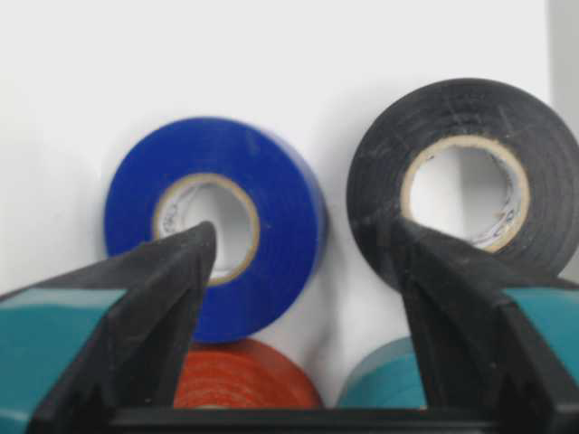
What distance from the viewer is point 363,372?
0.185m

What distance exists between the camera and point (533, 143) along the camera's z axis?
6.43 inches

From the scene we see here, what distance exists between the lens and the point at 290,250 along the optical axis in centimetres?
18.0

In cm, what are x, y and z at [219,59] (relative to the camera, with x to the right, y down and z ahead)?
(-2.1, -5.3, 19.9)

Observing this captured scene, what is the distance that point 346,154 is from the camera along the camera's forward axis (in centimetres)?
19.3

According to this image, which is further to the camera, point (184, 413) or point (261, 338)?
point (261, 338)

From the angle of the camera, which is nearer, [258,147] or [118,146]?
[258,147]

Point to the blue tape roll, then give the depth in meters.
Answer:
[282,228], 0.180 meters

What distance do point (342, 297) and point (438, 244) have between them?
2.81 inches

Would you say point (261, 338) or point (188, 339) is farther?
point (261, 338)

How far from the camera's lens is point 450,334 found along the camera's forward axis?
10.2 cm

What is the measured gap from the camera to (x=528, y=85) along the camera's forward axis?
0.180m

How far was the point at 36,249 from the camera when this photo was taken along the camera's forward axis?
21.7 centimetres

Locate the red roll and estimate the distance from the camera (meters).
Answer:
(245, 384), 0.188 meters

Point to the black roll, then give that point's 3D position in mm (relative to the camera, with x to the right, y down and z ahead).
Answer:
(461, 176), at (58, -12, 185)

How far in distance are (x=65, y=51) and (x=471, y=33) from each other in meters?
0.143

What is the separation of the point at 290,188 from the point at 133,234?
0.181ft

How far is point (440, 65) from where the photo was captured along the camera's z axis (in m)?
0.185

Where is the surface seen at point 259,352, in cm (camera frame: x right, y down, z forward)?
(-0.7, 4.7, 19.6)

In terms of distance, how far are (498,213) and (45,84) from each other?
6.56 inches
